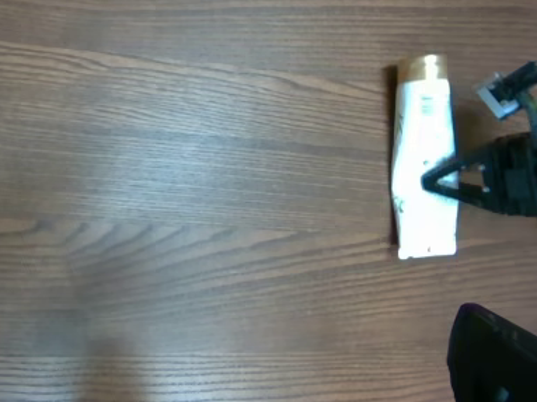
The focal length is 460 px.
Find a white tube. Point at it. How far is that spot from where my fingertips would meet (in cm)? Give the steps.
Where the fingertips would meet: pixel (198, 329), depth: about 9.5 cm
White tube: pixel (426, 210), depth: about 46.8 cm
Forward = object depth - fingertip depth = 46.8 - 9.5 = 37.3 cm
Right of the fingertips: about 23.2 cm
Down from the fingertips: about 1.0 cm
Total distance = sqrt(forward^2 + right^2 + down^2) = sqrt(37.3^2 + 23.2^2 + 1.0^2) = 43.9 cm
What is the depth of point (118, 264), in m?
0.428
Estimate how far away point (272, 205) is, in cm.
46.4
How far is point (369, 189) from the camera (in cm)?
48.9
